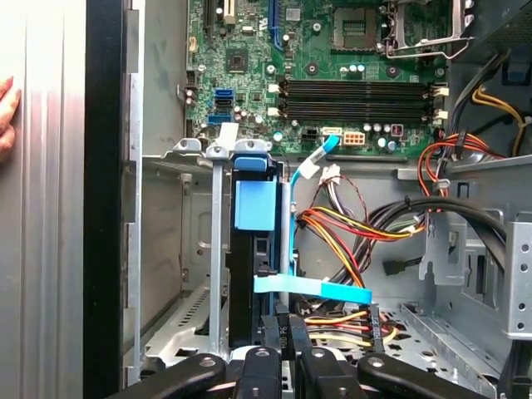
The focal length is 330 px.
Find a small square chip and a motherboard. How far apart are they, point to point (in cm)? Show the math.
Small square chip: at (237, 62), depth: about 31.2 cm
Motherboard: at (300, 71), depth: about 31.1 cm
Difference in the image plane: about 6.1 cm
Depth difference = 31.2 - 31.1 = 0.1 cm
Distance = sqrt(difference in the image plane^2 + depth difference^2) = sqrt(6.1^2 + 0.1^2) = 6.1 cm
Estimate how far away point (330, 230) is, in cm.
27.8
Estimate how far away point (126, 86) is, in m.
0.16
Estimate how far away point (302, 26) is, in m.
0.31
